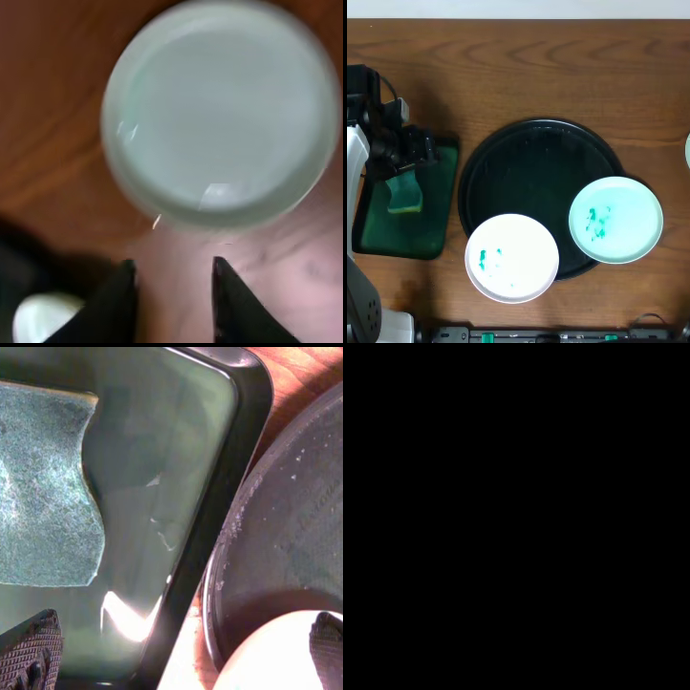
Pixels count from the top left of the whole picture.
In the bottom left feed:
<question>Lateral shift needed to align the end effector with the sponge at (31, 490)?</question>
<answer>8.6 cm left.</answer>
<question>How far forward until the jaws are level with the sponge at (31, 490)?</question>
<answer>8.9 cm.</answer>
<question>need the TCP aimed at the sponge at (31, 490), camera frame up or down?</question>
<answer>Up.</answer>
